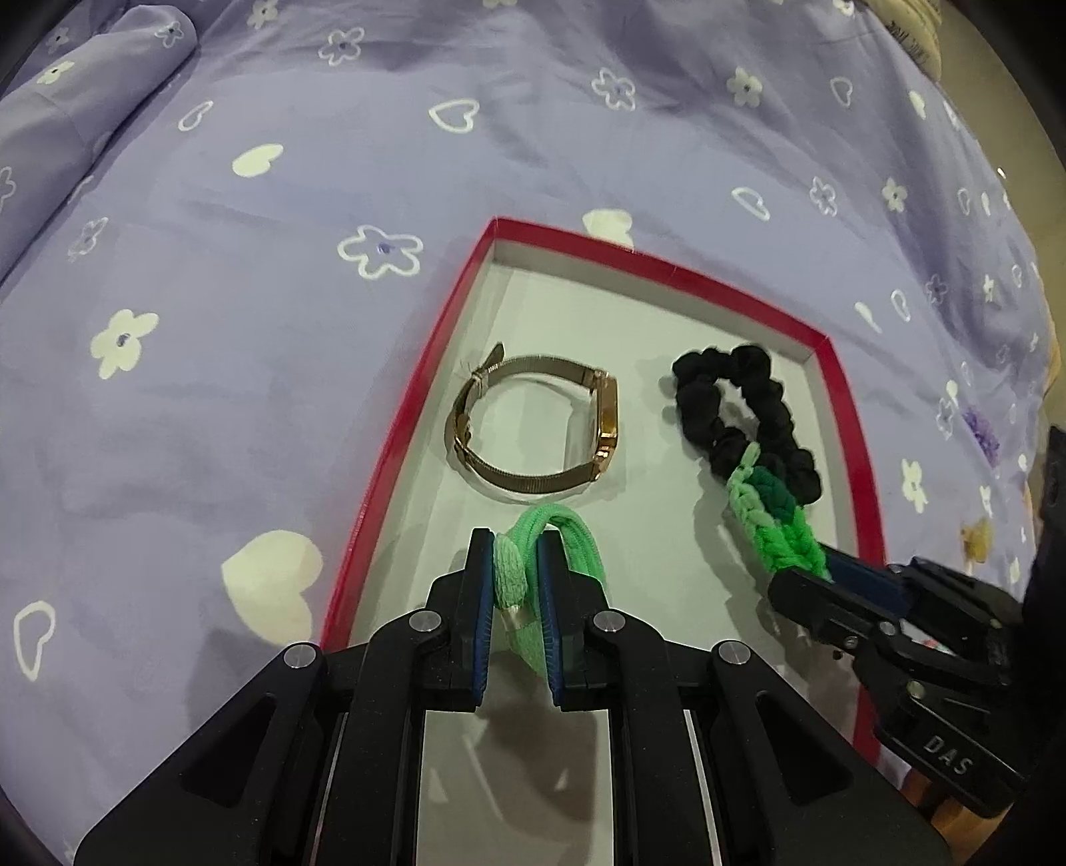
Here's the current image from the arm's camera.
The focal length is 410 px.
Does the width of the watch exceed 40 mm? yes
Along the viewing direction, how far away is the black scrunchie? About 170 mm.
